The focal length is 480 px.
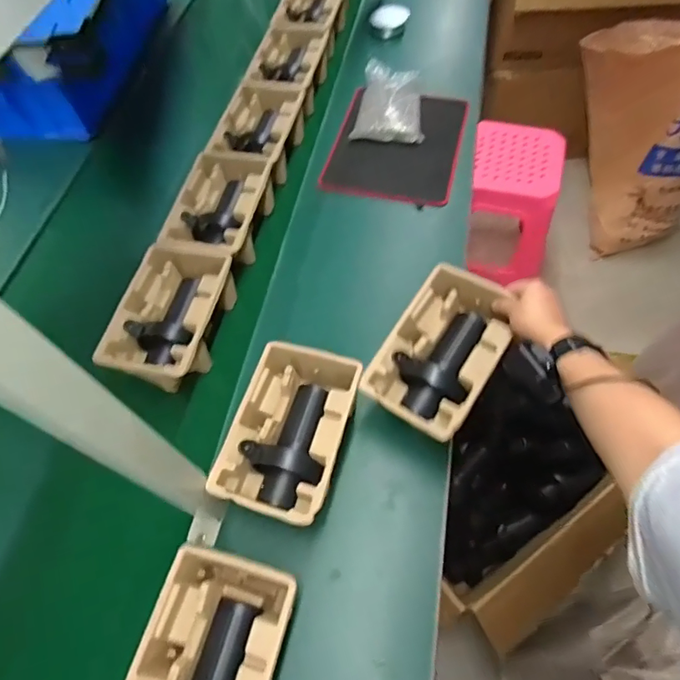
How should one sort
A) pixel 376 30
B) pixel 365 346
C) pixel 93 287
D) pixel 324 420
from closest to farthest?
pixel 324 420 → pixel 365 346 → pixel 93 287 → pixel 376 30

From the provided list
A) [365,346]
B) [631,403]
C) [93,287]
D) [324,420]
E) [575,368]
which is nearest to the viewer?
[631,403]

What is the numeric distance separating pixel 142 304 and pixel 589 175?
1.63 m

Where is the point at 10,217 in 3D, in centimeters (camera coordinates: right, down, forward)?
(-62.5, -23.2, 91.0)

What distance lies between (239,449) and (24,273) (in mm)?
631

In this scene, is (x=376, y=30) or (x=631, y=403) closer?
(x=631, y=403)

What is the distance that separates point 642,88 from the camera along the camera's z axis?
1.38 metres

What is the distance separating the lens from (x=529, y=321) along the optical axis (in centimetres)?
59.2

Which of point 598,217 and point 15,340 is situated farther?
point 598,217

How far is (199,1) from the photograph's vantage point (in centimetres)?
143.0

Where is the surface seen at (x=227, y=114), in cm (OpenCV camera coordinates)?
(-22.9, -45.8, 97.6)

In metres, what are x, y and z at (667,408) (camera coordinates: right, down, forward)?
(0.270, 0.056, 0.396)

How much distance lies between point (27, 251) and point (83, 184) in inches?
8.22

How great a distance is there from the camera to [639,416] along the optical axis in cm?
39.5

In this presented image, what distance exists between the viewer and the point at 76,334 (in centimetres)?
102.9

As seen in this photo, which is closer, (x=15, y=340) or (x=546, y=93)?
(x=15, y=340)

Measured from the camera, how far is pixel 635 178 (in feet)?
5.12

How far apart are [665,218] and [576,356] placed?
139.5 centimetres

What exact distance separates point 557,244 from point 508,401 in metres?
1.06

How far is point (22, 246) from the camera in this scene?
930 millimetres

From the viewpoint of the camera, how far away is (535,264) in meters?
1.42

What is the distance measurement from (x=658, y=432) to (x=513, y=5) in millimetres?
1494

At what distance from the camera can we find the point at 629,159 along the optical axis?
155.1 centimetres
